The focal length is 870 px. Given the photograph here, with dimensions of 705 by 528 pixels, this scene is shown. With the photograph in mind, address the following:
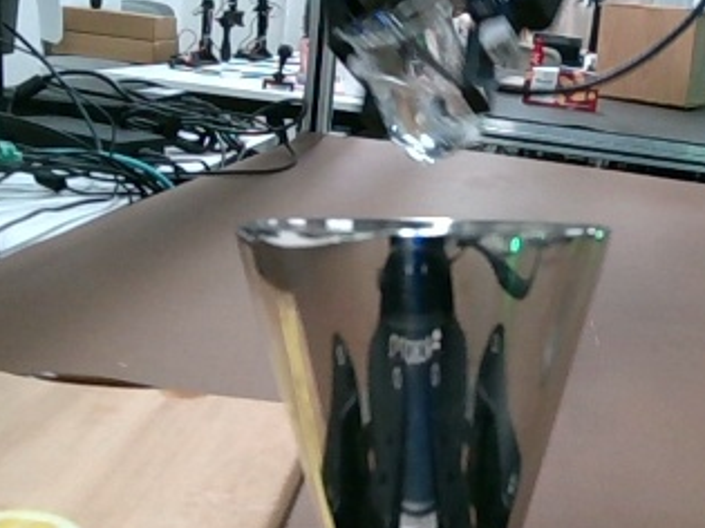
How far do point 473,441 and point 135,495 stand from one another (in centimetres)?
28.2

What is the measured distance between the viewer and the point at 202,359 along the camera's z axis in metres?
0.535

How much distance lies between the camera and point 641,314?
67.5 cm

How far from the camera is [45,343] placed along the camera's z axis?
544 millimetres

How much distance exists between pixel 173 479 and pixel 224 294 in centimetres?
28.2

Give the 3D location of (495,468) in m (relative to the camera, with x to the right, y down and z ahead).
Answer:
(0.018, 0.025, 0.108)

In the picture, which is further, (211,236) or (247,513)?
(211,236)

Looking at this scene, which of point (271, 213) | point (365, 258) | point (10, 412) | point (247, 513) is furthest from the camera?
point (271, 213)

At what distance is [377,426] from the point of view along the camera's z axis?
105 mm

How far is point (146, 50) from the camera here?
8.665ft

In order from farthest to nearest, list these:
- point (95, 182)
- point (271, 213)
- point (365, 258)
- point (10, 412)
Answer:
point (95, 182)
point (271, 213)
point (10, 412)
point (365, 258)

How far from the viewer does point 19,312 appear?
0.590 metres

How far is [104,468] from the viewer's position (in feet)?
1.250

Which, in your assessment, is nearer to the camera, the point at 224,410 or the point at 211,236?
the point at 224,410

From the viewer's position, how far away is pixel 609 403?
0.507 meters

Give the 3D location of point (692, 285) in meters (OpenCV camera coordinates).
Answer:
(0.312, 0.020, 0.764)

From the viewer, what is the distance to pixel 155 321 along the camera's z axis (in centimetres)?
59.1

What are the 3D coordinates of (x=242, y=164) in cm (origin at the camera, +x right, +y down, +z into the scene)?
(-13.6, -12.8, 113.4)

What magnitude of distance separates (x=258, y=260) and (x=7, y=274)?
0.597m

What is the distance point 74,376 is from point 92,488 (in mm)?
128
